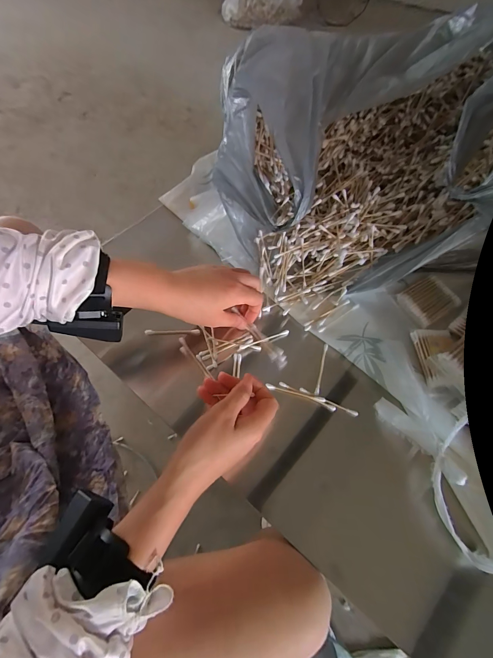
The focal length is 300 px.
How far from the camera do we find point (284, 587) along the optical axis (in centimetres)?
24.7

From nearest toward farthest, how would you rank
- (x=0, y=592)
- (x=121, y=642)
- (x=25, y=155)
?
(x=121, y=642) → (x=0, y=592) → (x=25, y=155)

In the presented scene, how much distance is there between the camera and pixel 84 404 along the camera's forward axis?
0.38 meters

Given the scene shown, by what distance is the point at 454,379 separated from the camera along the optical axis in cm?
34.1

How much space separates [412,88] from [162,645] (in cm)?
62.1

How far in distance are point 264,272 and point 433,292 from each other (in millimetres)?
240

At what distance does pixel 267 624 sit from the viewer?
0.23 metres

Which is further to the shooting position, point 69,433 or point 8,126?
point 8,126

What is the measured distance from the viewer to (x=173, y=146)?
5.362 ft

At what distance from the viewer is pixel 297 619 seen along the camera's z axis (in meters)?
0.23

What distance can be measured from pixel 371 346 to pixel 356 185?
23.8 cm

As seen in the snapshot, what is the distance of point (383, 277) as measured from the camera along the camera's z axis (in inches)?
15.09

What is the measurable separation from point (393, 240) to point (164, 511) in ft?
1.32

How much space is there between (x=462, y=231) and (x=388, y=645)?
80.3cm

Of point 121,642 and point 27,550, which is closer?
point 121,642

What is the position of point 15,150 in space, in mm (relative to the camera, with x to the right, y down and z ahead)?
(-1241, -960, 1594)

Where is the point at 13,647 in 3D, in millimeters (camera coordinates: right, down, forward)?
(-142, 194, 181)

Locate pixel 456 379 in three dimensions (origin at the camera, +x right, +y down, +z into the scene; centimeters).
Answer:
(24.0, 5.8, 33.9)

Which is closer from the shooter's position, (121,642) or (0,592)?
(121,642)

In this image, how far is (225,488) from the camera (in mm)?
744

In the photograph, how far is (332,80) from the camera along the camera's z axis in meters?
0.42

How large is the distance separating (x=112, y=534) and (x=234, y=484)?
1.898ft

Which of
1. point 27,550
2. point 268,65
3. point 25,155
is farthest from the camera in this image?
point 25,155
